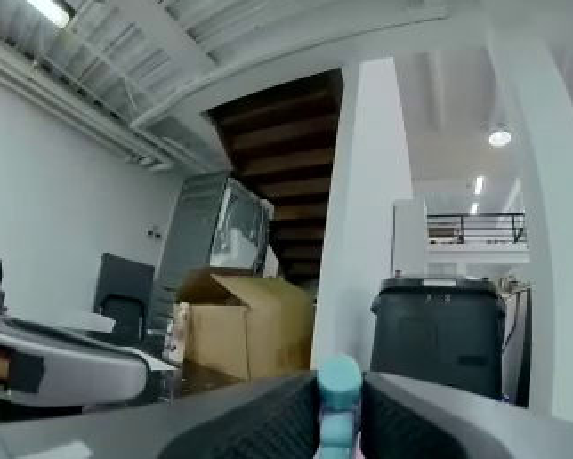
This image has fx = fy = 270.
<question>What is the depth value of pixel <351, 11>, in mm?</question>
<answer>About 1369 mm.</answer>
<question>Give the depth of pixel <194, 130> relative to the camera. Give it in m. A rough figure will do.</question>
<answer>About 2.53 m.</answer>
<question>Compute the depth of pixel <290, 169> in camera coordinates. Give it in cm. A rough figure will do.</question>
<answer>About 242 cm.</answer>
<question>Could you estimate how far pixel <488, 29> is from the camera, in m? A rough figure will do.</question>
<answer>About 0.94 m.</answer>
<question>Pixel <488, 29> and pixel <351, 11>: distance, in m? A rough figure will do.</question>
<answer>About 0.81 m.</answer>
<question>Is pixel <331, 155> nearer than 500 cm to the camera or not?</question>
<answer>Yes.</answer>
